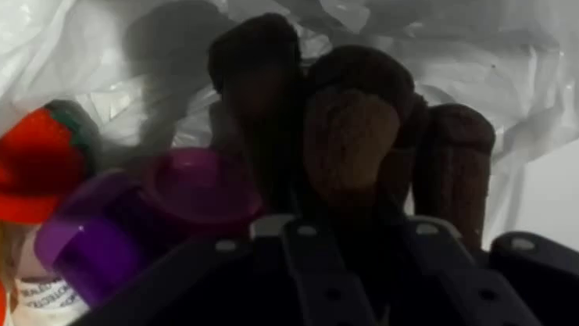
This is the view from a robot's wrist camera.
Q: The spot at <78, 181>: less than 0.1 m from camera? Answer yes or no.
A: no
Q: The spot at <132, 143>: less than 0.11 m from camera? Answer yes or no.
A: no
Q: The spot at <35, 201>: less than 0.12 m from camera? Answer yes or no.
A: no
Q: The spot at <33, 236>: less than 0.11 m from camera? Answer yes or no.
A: no
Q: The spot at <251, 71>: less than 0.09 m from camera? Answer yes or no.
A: no
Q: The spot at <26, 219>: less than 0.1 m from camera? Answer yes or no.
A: no
